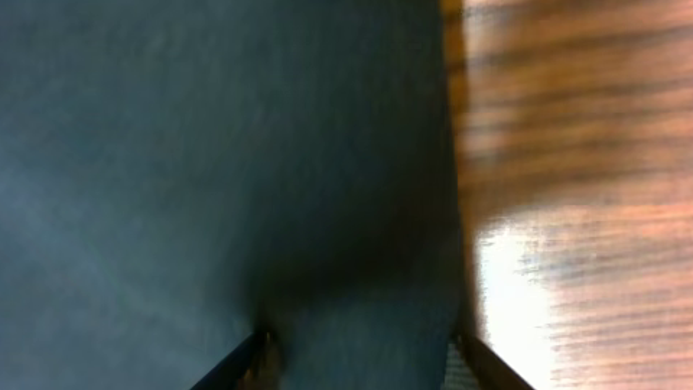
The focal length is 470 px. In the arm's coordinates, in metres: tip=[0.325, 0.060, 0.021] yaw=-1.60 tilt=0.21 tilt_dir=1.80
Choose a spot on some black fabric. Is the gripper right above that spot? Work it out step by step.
Black fabric: at (181, 178)
Spot straight below the gripper: (378, 288)
Gap right in the image ≈ -0.047 m
Gap up in the image ≈ 0.026 m
Image right, in the arm's axes = (cos(yaw), sin(yaw)) = (cos(-1.60), sin(-1.60)) = (-0.029, -1.000)
Image up, in the arm's axes = (-sin(yaw), cos(yaw)) = (1.000, -0.029)
Move = gap right * image right + gap up * image up = -0.047 * (-0.029, -1.000) + 0.026 * (1.000, -0.029) = (0.027, 0.046) m
Goal = tip + move = (0.325, 0.060) + (0.027, 0.046) = (0.352, 0.106) m
Distance to move = sqrt(0.027^2 + 0.046^2) = 0.053 m
Lined up (within 0.02 m)? 0.053 >= 0.02, so no
